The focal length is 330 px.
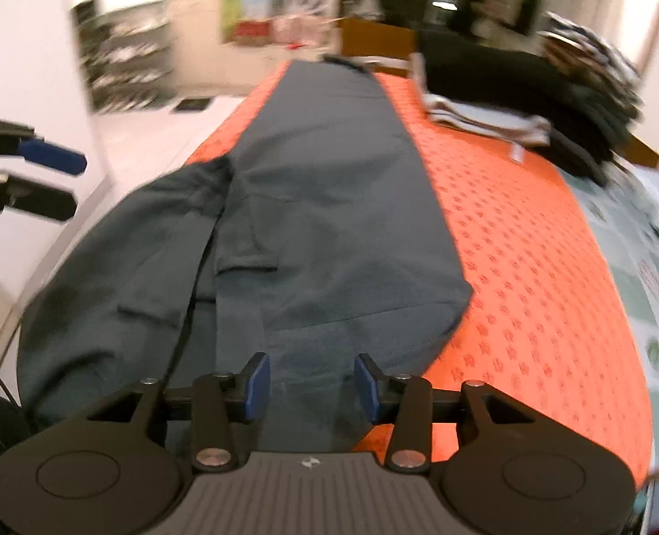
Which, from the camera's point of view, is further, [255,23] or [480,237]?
[255,23]

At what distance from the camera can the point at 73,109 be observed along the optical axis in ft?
3.260

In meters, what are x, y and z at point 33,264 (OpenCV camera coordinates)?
(-1.184, -0.031, 0.940)

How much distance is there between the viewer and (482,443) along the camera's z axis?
5.6 centimetres

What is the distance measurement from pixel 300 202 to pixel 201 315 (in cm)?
15.8

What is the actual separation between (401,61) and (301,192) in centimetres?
67.1

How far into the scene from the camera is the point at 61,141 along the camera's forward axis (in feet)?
3.211

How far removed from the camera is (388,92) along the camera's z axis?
628mm

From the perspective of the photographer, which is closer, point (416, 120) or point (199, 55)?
point (416, 120)

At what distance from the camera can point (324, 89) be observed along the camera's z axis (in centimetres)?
56.0

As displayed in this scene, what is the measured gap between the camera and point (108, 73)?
1998 mm

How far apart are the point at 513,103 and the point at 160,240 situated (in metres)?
0.612

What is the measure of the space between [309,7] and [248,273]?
2583 mm

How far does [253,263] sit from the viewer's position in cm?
24.5

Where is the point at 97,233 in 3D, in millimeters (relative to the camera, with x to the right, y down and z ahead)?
(-186, -30, 220)

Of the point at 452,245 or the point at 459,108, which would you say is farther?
the point at 459,108

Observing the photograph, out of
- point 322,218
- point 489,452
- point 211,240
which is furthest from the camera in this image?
point 322,218

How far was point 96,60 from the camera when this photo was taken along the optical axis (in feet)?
6.290

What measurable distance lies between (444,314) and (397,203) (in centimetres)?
14.7

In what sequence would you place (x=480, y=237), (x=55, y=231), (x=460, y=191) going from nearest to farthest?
(x=480, y=237) < (x=460, y=191) < (x=55, y=231)

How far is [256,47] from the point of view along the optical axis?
1.993m

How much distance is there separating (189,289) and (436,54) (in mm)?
608

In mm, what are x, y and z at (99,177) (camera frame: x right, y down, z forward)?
(-1112, -457, 1298)
